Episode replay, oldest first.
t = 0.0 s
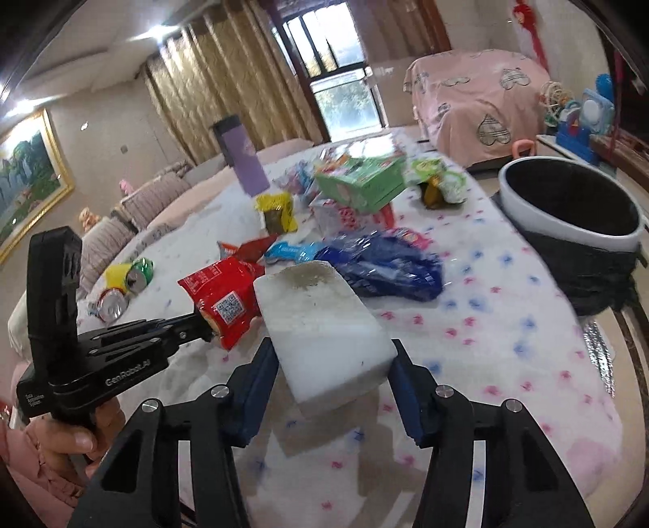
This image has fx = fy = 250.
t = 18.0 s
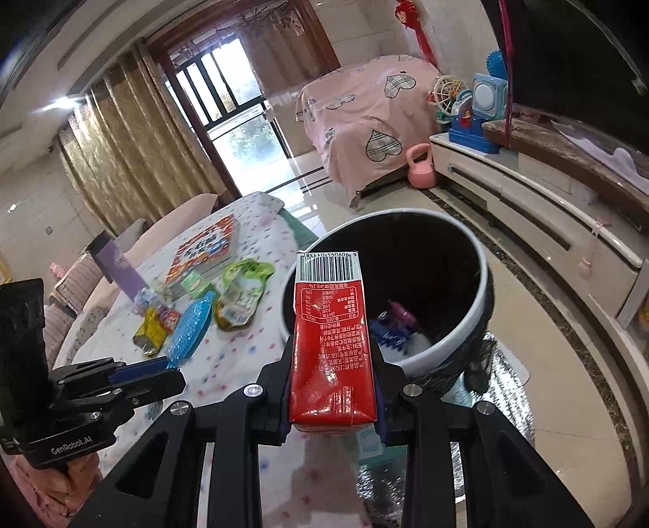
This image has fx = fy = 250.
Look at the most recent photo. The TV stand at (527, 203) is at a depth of 59.4 centimeters.
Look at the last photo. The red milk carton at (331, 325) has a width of 3.1 centimeters.
